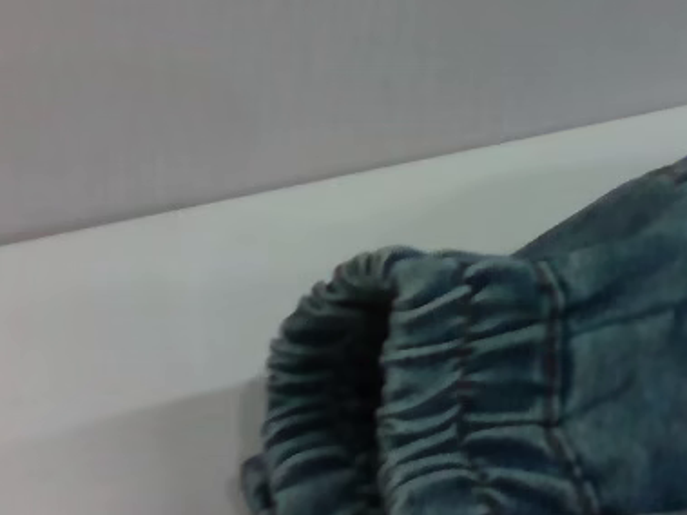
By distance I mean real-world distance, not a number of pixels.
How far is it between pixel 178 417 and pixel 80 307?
44mm

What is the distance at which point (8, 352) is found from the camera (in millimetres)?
281

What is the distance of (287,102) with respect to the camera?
1.024 ft

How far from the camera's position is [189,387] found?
28.1 centimetres

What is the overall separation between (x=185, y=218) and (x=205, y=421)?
6.9cm

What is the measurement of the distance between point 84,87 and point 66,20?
0.02m

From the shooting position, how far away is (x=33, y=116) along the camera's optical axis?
0.934 feet

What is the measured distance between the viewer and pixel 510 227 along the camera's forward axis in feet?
1.08

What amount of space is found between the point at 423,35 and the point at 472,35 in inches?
0.63

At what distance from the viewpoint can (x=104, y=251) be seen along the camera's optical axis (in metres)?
0.31

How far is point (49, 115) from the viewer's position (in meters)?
0.29

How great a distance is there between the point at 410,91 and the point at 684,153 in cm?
9.6

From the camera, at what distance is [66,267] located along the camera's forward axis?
30.2cm

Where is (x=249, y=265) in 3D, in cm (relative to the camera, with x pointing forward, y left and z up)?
(31.0, 2.7, -0.2)

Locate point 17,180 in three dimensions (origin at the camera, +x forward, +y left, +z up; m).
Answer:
(0.297, 0.088, 0.021)

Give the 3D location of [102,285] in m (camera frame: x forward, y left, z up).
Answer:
(0.299, 0.065, -0.008)

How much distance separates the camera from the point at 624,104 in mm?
364

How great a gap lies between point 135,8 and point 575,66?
0.14 meters
